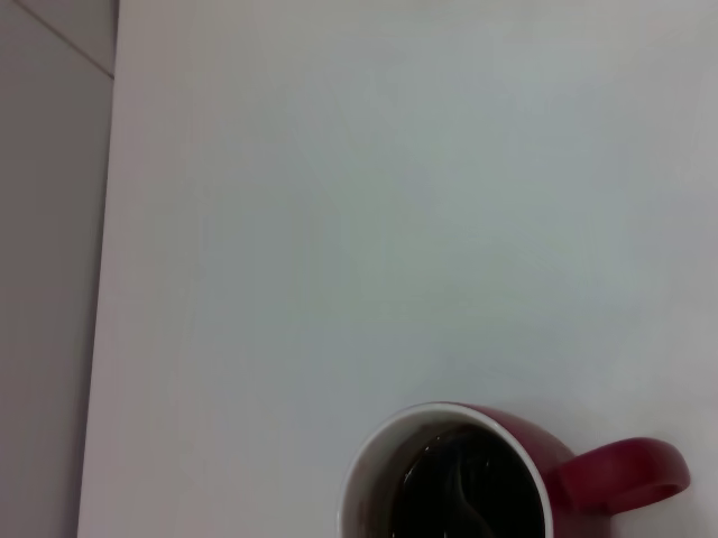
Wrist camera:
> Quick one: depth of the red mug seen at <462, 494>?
11.6 inches
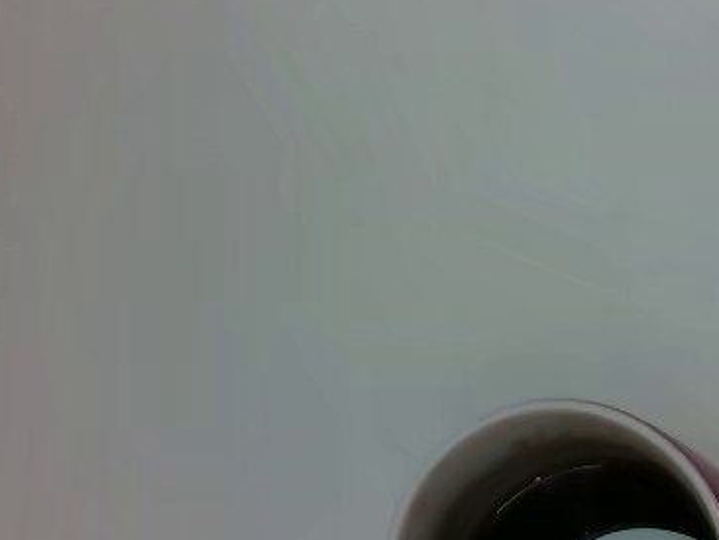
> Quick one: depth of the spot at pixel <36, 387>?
17.6 inches
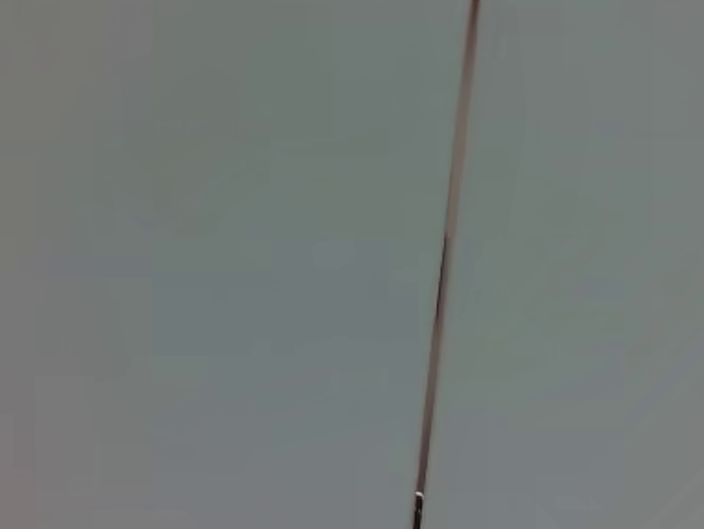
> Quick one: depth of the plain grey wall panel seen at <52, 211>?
13.9 inches
